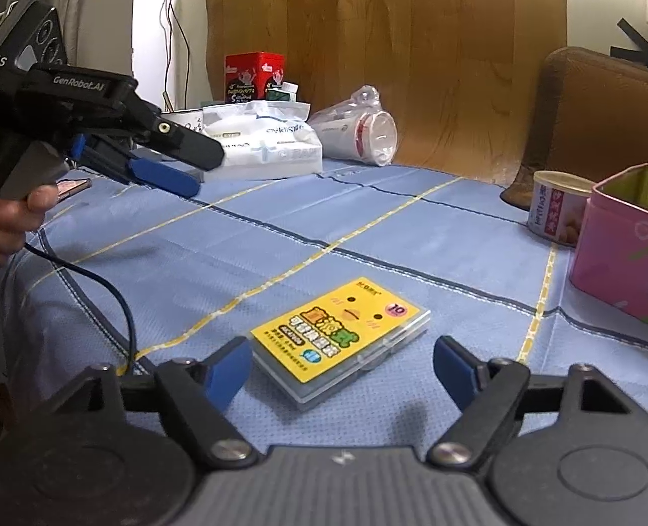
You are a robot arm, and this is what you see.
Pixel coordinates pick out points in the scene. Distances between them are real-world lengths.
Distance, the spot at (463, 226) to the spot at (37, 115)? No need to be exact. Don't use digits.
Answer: Three hundred thirty-seven millimetres.
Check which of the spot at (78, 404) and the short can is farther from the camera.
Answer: The short can.
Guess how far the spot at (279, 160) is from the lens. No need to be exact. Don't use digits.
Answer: Four hundred fifty-six millimetres.
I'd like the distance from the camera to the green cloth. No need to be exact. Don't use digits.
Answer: No green cloth in view.
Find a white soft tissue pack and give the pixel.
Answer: (260, 142)
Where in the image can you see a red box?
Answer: (252, 76)
